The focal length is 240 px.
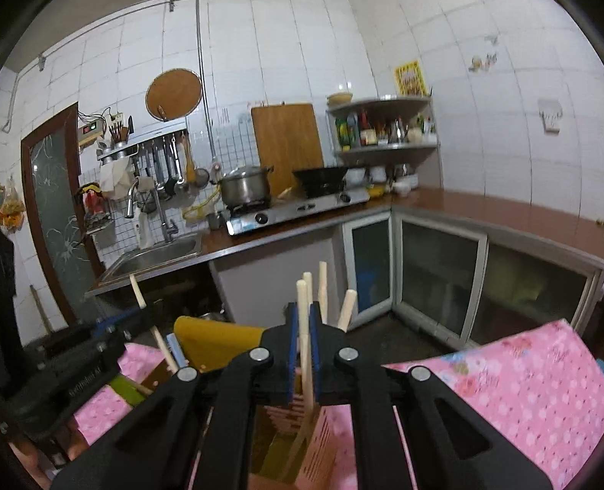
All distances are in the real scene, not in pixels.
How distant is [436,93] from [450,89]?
121mm

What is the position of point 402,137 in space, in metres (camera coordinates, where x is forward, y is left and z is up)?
(1.291, -0.638, 0.685)

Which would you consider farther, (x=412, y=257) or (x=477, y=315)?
(x=412, y=257)

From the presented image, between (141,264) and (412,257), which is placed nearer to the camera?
(141,264)

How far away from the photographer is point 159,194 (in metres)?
1.116

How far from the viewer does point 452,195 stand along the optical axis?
1.140 meters

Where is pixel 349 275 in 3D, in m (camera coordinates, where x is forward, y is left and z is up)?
(1.156, -0.238, -0.154)

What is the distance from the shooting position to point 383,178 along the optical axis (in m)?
1.559

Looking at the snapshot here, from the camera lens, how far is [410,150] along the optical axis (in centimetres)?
148.0

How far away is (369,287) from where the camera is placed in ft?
4.114

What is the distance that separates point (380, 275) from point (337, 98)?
1185 mm

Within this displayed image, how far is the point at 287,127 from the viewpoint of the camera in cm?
139.6

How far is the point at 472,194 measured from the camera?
1.124m

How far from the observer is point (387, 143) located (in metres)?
1.356

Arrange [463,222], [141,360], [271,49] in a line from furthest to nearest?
[271,49] > [463,222] > [141,360]

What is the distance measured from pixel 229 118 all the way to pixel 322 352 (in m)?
1.512

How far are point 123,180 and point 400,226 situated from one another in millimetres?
1511
